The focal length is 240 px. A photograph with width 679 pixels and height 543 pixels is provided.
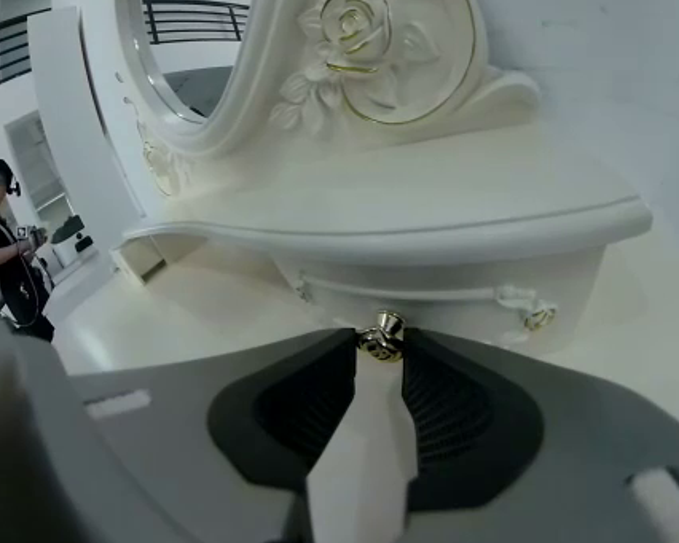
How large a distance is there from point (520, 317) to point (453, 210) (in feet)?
0.230

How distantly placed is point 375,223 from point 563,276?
0.285 ft

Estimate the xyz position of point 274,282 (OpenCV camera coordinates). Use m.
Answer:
(-0.068, 0.013, 0.261)

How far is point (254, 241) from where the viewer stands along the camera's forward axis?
0.140m

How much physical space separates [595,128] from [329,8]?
0.748 feet

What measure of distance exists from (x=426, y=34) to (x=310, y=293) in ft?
0.615

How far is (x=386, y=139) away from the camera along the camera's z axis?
0.177 meters

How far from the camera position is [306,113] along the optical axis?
20.1 centimetres

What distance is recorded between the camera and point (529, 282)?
8.7 centimetres

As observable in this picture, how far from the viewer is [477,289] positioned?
9.7 centimetres

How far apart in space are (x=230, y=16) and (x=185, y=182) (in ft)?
14.382

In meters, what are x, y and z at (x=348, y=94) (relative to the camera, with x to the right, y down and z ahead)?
(0.003, -0.142, 0.163)

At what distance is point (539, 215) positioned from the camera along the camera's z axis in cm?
5.2

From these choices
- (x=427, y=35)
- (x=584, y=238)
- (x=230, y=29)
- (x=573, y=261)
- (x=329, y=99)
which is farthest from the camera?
(x=230, y=29)

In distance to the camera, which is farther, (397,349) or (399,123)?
(399,123)

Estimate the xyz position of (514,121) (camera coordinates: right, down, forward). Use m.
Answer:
(0.121, -0.102, 0.119)

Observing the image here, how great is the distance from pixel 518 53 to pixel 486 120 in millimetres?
56

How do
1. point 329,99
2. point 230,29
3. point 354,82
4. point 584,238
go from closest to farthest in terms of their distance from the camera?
point 584,238
point 354,82
point 329,99
point 230,29

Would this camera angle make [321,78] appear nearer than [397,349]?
No

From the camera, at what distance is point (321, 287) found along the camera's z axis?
137 mm

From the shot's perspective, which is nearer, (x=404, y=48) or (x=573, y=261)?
(x=573, y=261)

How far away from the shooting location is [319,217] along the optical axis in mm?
110

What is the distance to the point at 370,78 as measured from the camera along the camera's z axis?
0.468 feet
